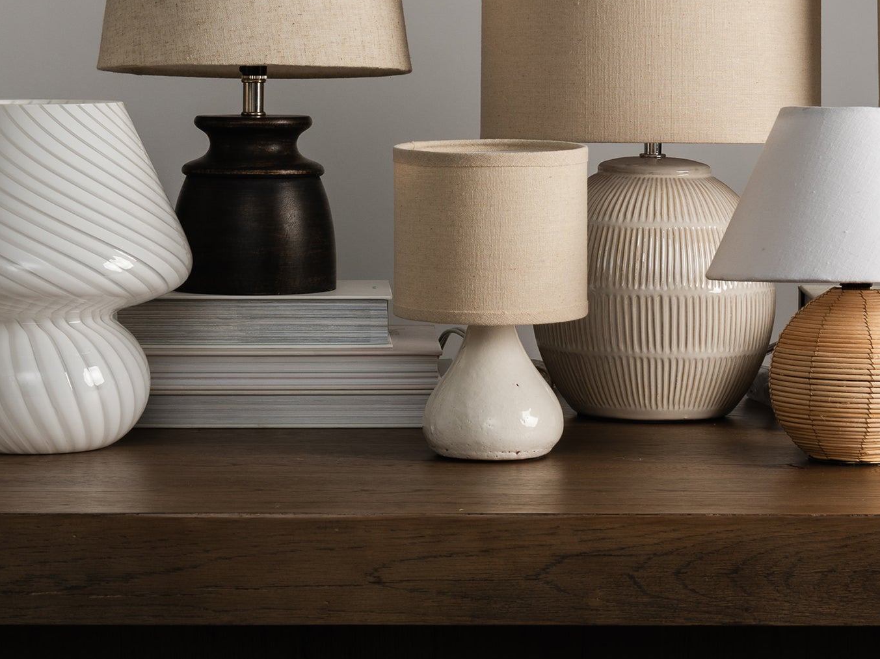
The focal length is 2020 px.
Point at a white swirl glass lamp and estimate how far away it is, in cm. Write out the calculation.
Pixel: (36, 271)
Opposite edges: (33, 452), (36, 101)
Span in pixels = √((36 − 33)² + (452 − 101)²) = 351 px
True span ≈ 26.8 cm
Depth = focal length × true span ÷ span in pixels = 2020 × 26.8 ÷ 351 = 154.2 cm
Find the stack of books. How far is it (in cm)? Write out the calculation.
Pixel: (285, 359)
Opposite edges: (146, 353), (437, 364)
Span in pixels = √((437 − 146)² + (364 − 353)²) = 291 px
True span ≈ 23.7 cm
Depth = focal length × true span ÷ span in pixels = 2020 × 23.7 ÷ 291 = 164.5 cm
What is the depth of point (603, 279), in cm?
165.5
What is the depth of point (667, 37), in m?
1.615
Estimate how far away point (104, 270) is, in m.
1.525
